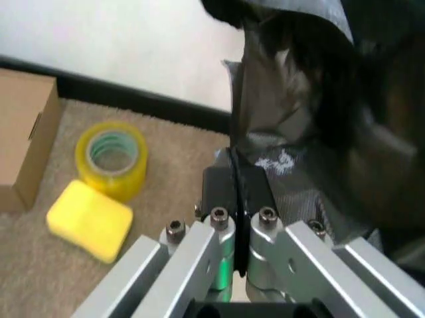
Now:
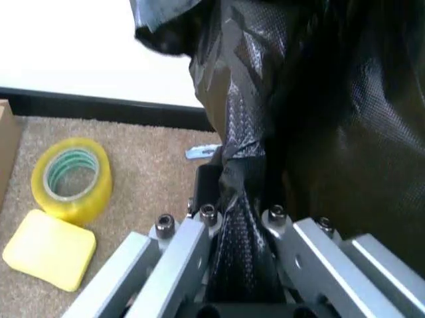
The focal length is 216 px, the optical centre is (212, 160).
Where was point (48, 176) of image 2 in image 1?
[90, 150]
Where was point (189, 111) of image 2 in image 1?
[216, 115]
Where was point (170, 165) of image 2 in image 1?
[199, 162]
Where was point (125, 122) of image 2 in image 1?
[157, 117]
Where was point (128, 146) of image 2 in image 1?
[160, 139]
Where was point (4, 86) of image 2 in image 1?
[52, 67]
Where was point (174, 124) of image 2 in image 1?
[203, 125]
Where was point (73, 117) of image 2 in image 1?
[110, 106]
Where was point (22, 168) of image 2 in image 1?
[61, 144]
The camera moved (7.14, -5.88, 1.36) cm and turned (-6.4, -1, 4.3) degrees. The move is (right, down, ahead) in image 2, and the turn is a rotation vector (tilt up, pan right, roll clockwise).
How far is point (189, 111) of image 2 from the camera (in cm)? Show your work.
Match in image 1: (216, 115)
Lens distortion: small, but non-square pixels can throw off triangulation
Estimated depth ≈ 49.9 cm
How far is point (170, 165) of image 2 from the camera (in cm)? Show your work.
Match in image 1: (199, 162)
Lens distortion: small
Without the rotation = (199, 162) rotated by (6.4, 1, -4.3) degrees = (202, 139)
Shift in x = 202 - 170 = 32 px
Pixels from centre = 202 - 212 = -10 px
Depth = (focal length · move right - pixels from centre · move ahead) / shift = (216 · 7.14 - (-10) · 1.36) / 32 = (1542.24 - (-13.6)) / 32 = 1555.84 / 32 = 48.6 cm
